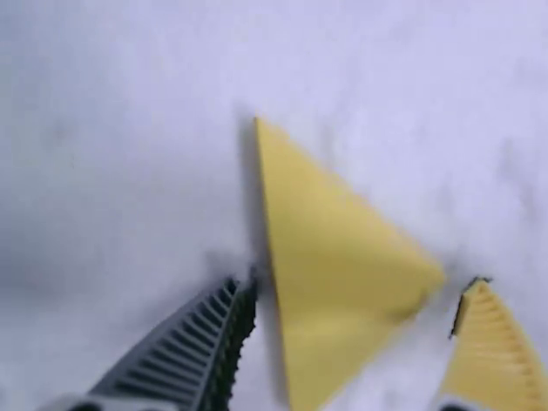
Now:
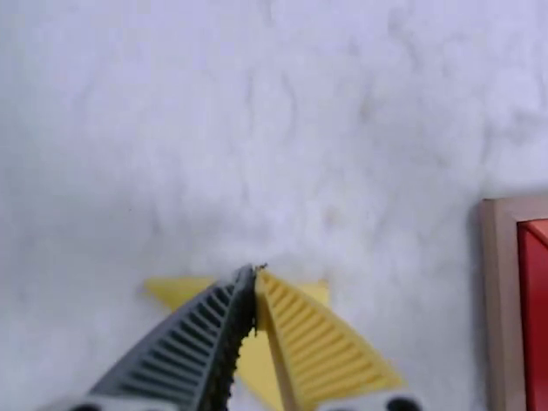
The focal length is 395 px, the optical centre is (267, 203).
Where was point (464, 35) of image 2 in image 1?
out of view
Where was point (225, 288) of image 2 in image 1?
on the gripper
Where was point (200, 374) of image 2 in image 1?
on the gripper
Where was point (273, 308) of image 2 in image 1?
moved
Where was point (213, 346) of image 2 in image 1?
on the gripper
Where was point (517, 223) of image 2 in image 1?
out of view
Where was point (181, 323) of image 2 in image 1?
on the gripper
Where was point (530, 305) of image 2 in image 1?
out of view
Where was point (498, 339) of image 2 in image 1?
out of view
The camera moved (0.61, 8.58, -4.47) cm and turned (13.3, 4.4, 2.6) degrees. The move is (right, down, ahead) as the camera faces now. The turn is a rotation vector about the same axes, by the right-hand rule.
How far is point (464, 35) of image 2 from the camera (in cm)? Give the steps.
Same point in image 1: out of view, so can't triangulate
Depth by eye ≈ 15.0 cm
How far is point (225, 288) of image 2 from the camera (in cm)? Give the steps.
Same point in image 1: it moves with the camera, so can't triangulate
Depth by eye ≈ 11.6 cm
